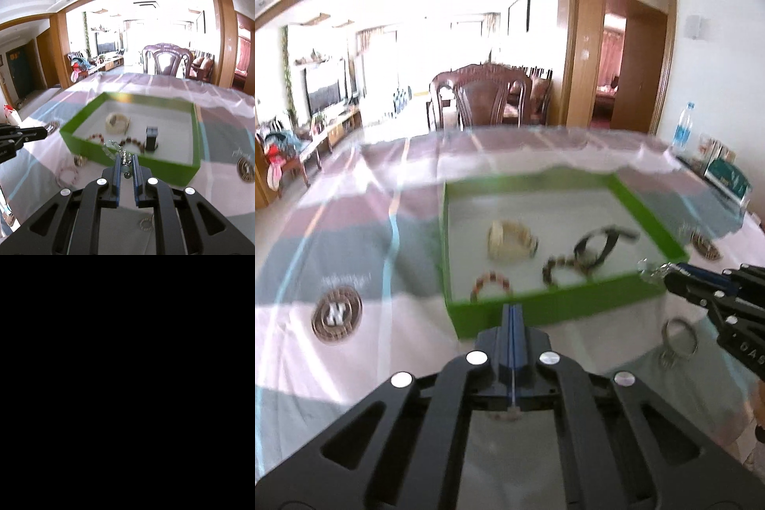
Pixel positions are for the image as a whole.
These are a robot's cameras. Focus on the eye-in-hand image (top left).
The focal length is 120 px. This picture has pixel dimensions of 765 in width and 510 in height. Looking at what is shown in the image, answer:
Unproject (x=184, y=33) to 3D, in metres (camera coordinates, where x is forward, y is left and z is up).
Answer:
(3.681, -2.504, 4.133)

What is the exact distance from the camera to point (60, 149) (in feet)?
0.936

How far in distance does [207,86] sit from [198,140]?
600 mm

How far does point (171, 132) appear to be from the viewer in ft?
1.007

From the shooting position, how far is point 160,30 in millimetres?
3966

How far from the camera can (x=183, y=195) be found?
0.205 feet

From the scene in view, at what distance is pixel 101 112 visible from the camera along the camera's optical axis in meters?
0.384

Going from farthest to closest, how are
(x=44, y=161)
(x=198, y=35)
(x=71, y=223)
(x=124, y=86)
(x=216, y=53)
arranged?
(x=198, y=35)
(x=216, y=53)
(x=124, y=86)
(x=44, y=161)
(x=71, y=223)

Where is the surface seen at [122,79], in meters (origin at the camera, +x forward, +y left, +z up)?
(0.688, 0.028, 0.290)

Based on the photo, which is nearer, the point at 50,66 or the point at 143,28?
the point at 50,66

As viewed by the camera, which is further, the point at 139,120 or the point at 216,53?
the point at 216,53

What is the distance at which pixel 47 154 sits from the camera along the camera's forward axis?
0.273m

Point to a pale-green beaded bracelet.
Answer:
(118, 152)

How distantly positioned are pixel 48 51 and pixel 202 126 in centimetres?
410.2

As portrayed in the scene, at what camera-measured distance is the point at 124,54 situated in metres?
4.412

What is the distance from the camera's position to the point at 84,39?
2903 mm

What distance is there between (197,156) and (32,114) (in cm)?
66.8

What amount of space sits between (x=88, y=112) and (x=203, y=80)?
2606 mm
